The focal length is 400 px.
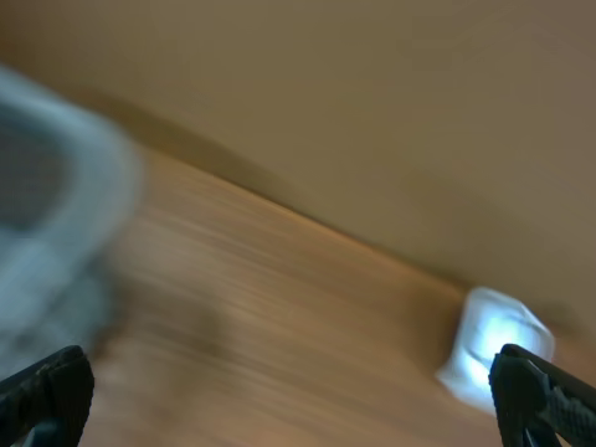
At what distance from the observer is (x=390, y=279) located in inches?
24.13

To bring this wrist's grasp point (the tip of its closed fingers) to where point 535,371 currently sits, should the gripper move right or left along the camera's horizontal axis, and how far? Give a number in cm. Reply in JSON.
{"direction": "right", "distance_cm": 4.9}

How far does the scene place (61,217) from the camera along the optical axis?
0.27 metres

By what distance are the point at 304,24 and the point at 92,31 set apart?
289mm

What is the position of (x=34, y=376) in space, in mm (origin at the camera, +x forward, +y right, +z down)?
(75, -50, 29)

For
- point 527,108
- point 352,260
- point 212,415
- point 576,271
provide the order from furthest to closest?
point 352,260 > point 576,271 > point 212,415 > point 527,108

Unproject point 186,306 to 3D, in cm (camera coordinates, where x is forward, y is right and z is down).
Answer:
(53.2, -14.7, 10.9)

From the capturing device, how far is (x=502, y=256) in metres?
0.54

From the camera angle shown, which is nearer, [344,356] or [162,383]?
[162,383]

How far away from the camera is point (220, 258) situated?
0.58 m

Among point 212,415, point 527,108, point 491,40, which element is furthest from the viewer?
point 212,415

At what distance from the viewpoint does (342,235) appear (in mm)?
636

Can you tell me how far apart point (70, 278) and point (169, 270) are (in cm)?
28.4

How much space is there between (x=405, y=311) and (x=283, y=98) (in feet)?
1.14

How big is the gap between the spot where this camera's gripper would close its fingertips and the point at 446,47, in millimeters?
344

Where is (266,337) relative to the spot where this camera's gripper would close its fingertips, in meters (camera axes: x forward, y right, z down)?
(0.436, -0.040, 0.116)

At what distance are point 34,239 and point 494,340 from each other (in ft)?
1.67

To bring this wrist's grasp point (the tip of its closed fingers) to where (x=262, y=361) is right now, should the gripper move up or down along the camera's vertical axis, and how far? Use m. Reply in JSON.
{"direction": "down", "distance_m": 0.143}

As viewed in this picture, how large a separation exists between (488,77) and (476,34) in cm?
4.3

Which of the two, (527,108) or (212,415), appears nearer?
(527,108)

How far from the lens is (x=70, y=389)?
85mm

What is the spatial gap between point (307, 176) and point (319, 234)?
0.11 metres

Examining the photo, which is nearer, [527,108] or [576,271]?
[527,108]

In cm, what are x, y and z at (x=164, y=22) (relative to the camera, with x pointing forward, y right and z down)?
(44.6, -14.9, -22.4)

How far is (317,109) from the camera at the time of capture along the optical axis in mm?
462

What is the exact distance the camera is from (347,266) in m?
0.61

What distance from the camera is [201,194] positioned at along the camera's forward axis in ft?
2.05
